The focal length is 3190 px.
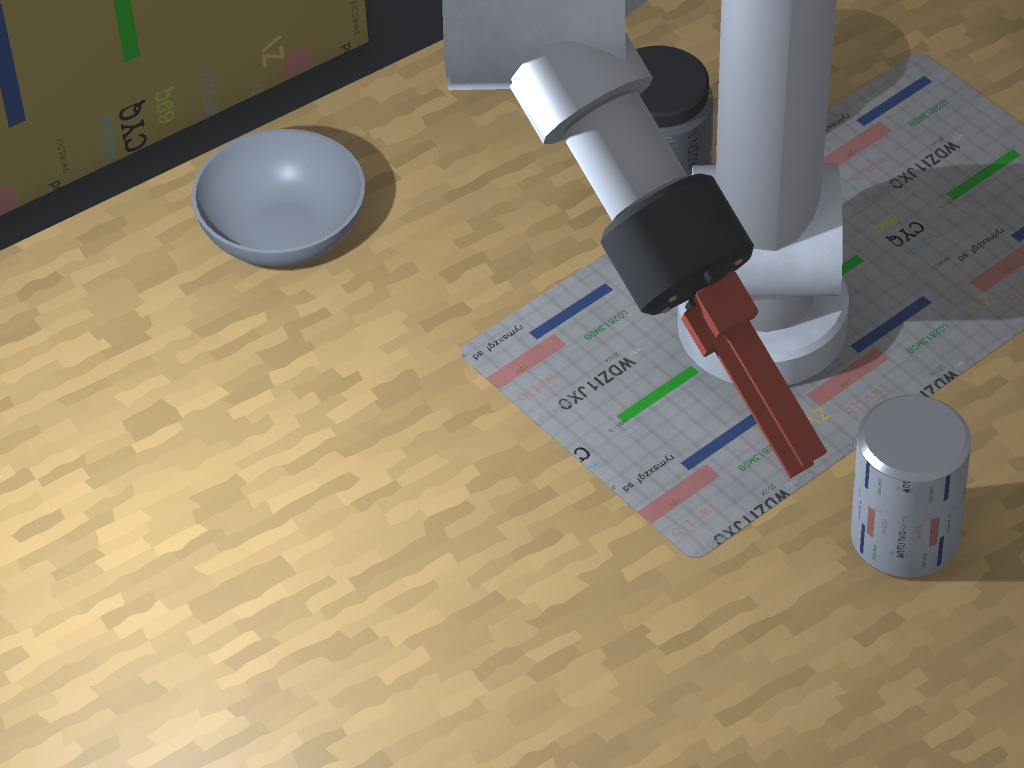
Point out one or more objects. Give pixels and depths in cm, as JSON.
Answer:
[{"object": "can", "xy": [910, 485], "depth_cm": 207.2}]

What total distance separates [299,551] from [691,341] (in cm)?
32.0

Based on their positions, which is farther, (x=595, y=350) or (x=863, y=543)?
(x=595, y=350)

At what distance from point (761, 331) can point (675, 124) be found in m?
0.166

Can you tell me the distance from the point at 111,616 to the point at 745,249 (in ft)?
1.980

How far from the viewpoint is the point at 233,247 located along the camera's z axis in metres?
2.316

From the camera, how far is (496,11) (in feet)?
5.771

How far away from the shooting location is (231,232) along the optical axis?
7.790 ft

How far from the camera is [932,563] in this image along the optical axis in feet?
7.016

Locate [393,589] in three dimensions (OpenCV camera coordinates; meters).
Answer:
(-0.080, 0.139, 2.159)

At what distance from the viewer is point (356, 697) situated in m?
2.102

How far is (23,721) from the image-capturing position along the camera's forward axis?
209.9cm

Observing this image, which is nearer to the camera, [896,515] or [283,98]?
[896,515]

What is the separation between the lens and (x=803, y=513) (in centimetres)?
218.9

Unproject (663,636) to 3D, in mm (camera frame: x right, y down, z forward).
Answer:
(101, 168, 2125)

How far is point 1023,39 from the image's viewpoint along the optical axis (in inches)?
98.06

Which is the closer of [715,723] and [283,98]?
[715,723]

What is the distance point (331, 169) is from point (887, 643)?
57.9 cm
